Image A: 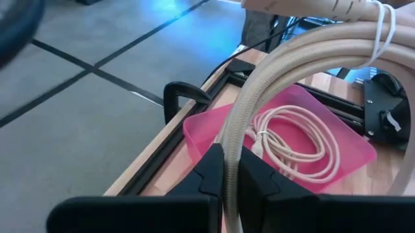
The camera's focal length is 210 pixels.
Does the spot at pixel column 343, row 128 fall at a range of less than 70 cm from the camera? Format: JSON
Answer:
{"answer": true}
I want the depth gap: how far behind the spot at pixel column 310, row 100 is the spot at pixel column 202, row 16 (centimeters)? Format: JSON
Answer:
{"answer_cm": 246.4}
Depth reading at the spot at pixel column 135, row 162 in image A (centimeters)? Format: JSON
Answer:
{"answer_cm": 34.2}
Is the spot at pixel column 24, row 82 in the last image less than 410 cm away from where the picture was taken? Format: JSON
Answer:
{"answer": true}
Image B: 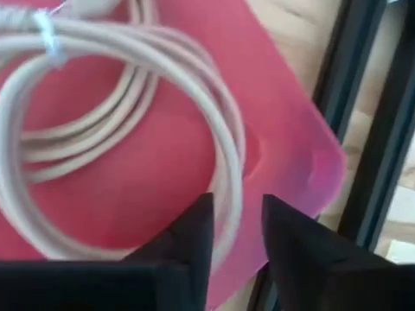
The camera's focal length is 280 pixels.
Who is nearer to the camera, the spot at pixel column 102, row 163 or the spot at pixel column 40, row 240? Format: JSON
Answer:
{"answer": "spot at pixel column 40, row 240"}
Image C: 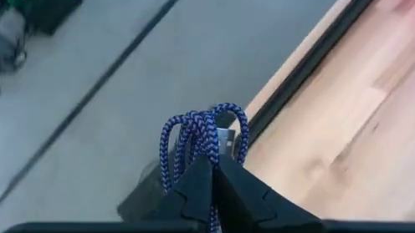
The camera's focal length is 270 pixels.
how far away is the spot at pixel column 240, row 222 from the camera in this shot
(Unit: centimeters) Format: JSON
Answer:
{"answer_cm": 7.0}
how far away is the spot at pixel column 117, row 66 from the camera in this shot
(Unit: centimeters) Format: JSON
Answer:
{"answer_cm": 190.1}
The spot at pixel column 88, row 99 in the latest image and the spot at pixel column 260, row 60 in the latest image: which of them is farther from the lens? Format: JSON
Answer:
{"answer": "spot at pixel column 88, row 99 in the latest image"}
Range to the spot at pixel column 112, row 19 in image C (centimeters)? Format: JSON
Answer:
{"answer_cm": 215.3}
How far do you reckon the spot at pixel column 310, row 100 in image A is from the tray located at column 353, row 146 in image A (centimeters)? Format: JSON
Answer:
{"answer_cm": 10.5}
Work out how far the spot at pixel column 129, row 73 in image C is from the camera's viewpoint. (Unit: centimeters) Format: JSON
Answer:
{"answer_cm": 182.3}
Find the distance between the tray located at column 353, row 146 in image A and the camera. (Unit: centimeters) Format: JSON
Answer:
{"answer_cm": 34.3}
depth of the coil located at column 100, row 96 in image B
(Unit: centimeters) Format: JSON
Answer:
{"answer_cm": 15.3}
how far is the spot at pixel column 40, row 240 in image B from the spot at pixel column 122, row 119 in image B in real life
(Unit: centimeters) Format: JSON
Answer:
{"answer_cm": 7.3}
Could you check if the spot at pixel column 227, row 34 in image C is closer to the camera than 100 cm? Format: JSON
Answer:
{"answer": false}
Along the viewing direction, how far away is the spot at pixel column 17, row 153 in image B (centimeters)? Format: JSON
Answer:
{"answer_cm": 12.8}
